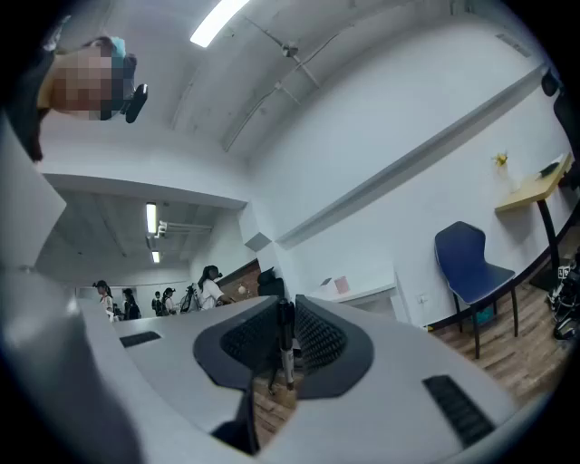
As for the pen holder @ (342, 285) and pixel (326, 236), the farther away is pixel (326, 236).
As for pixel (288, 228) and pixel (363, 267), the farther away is pixel (288, 228).
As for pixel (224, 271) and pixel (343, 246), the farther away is pixel (224, 271).
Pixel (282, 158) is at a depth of 173 cm.
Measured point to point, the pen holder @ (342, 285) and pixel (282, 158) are 168 cm apart.
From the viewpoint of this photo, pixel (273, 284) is 151 cm away.
